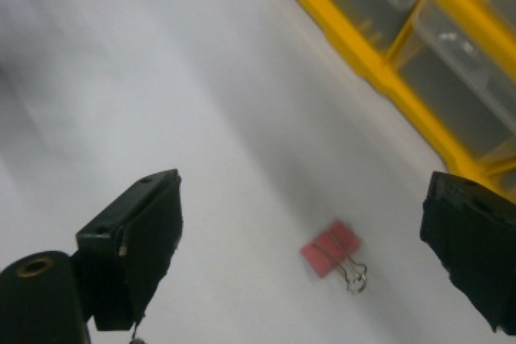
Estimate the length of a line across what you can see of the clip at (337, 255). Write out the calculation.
True span ≈ 5.7 cm
Opposite edges: (320, 233), (363, 289)
Span in the image = sqrt((363 - 320)^2 + (289 - 233)^2) = 71 px
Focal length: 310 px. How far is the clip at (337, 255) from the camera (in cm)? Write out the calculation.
Distance = focal length * true span / span in the image = 310 * 5.7 / 71 = 24.9 cm
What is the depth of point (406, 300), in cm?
25.1
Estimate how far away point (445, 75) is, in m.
0.219
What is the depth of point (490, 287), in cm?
7.1
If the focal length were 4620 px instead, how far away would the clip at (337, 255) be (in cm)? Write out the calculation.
Distance = focal length * true span / span in the image = 4620 * 5.7 / 71 = 370.9 cm
